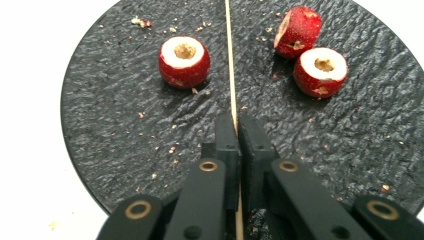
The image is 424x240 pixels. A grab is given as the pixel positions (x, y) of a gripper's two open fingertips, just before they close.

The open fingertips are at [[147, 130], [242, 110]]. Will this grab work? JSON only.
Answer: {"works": false, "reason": "misses"}

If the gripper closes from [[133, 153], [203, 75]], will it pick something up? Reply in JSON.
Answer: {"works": false, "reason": "finger_hits_object"}

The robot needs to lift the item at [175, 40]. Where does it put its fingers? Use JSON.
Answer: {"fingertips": [[143, 74], [226, 60]]}

